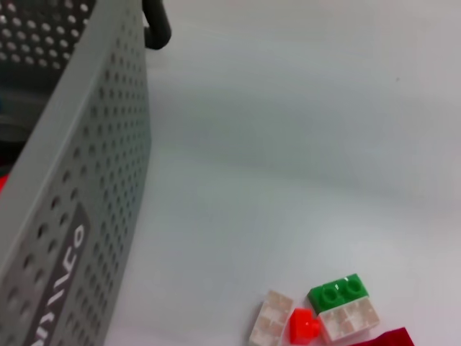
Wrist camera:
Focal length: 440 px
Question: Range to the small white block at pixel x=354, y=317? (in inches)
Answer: Estimated at 9.5 inches.

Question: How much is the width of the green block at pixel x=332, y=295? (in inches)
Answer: I'd put it at 0.5 inches.

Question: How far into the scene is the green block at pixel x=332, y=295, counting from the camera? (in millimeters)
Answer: It's about 250 millimeters away.

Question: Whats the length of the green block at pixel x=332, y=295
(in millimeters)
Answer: About 32 millimeters, I think.

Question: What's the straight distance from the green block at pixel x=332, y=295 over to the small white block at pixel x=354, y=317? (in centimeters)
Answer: approx 1.6 centimeters

